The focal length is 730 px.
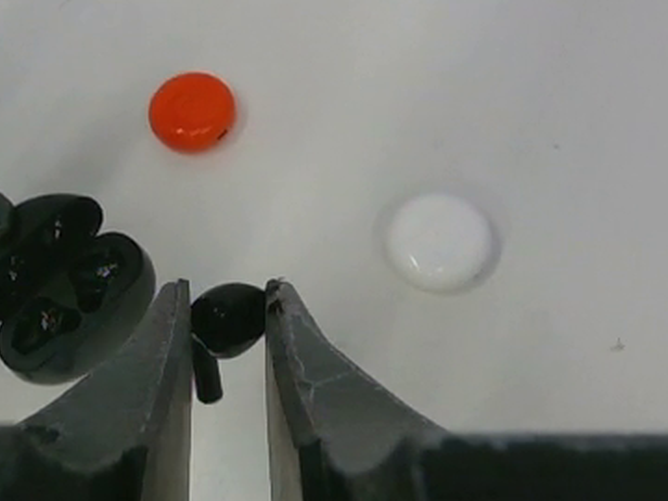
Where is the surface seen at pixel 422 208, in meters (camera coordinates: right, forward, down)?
(0.042, 0.356, -0.020)

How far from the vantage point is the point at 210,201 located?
383 mm

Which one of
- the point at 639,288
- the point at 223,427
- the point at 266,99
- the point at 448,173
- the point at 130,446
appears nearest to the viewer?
the point at 130,446

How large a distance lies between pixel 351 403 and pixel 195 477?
256 mm

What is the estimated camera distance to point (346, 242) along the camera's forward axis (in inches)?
14.53

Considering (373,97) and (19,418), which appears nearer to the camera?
(19,418)

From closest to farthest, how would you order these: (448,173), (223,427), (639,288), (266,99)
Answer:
(223,427) < (639,288) < (448,173) < (266,99)

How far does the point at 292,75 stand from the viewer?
1.371 feet

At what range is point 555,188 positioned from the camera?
378mm

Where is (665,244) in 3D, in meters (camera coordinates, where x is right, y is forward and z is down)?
(0.155, 0.362, -0.004)

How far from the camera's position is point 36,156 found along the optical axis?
40.1 centimetres

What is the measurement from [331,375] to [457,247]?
0.840 feet

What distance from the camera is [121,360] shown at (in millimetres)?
99

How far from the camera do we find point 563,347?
0.342m

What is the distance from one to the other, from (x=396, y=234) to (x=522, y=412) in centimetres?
9.6

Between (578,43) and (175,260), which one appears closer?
(175,260)

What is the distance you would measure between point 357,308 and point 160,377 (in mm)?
264

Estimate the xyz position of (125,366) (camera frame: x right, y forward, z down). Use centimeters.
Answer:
(-2.8, 9.6, 1.6)

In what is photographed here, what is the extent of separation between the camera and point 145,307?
0.202 metres

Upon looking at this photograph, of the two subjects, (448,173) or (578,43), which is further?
(578,43)

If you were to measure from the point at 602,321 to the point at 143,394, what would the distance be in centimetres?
29.7

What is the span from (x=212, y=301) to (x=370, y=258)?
8.90 inches

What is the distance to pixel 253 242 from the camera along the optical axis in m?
0.371
